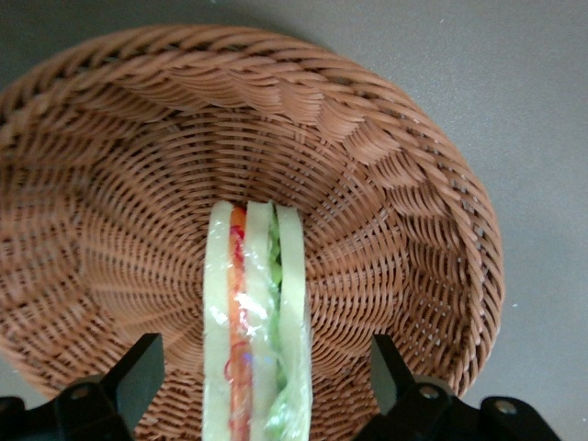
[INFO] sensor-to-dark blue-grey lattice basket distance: Not in frame.
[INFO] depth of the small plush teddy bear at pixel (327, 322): Not in view.
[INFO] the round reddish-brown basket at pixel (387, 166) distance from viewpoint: 17.6 cm.
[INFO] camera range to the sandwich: 16.7 cm.
